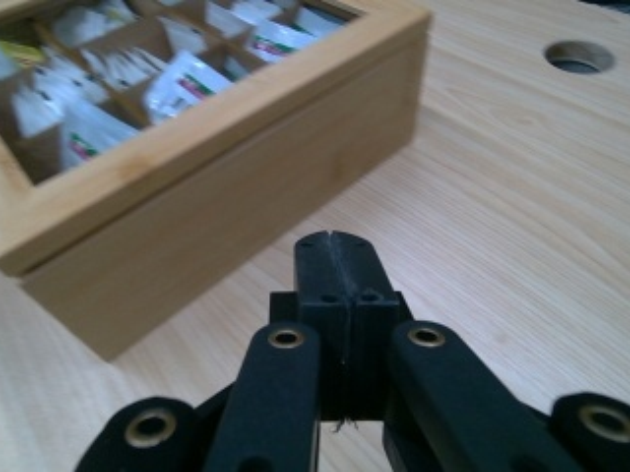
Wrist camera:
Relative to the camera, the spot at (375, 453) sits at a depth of 7.0 inches.
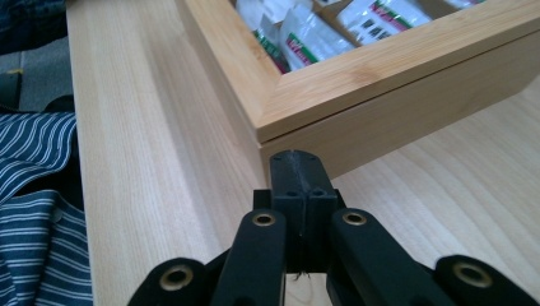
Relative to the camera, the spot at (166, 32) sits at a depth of 11.9 inches.
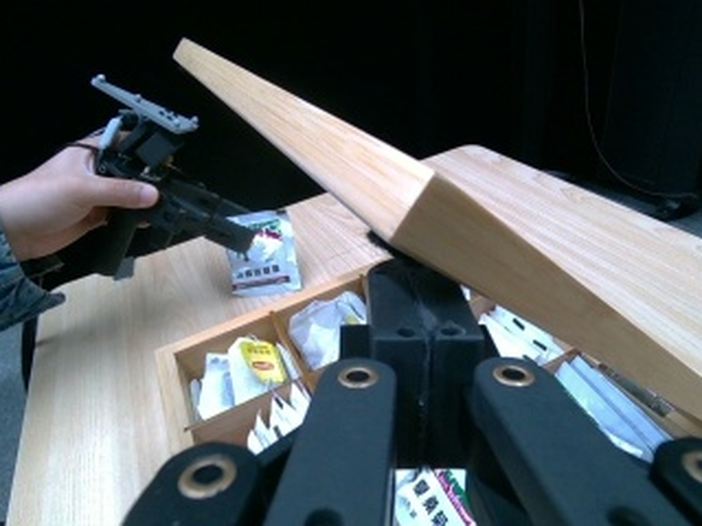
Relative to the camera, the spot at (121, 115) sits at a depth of 15.2 inches.
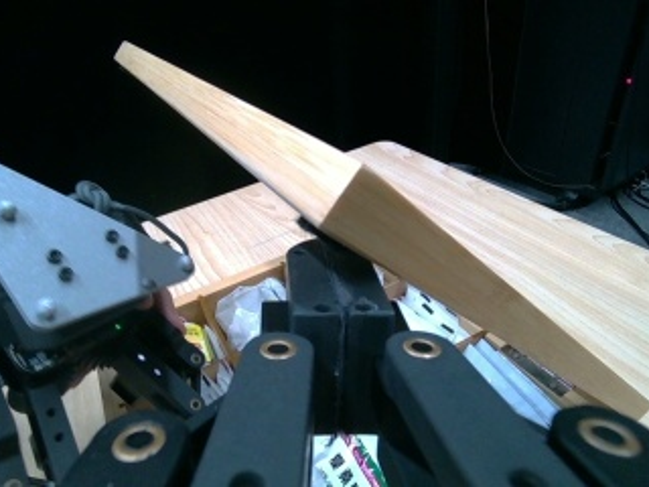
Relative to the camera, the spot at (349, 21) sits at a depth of 48.5 inches.
